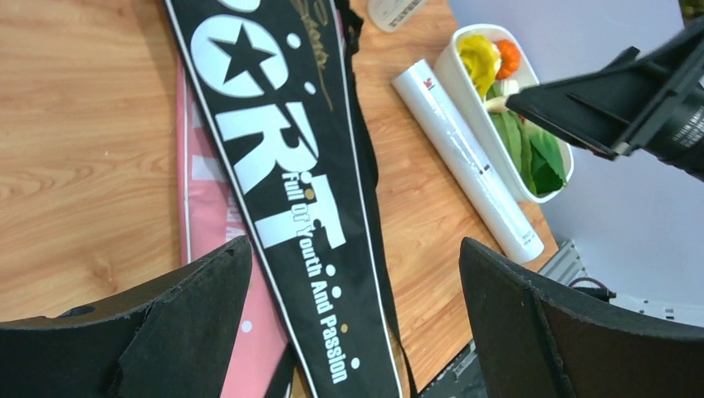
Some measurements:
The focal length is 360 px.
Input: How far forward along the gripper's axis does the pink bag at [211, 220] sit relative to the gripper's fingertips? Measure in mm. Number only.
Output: 127
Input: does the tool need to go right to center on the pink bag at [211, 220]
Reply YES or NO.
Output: NO
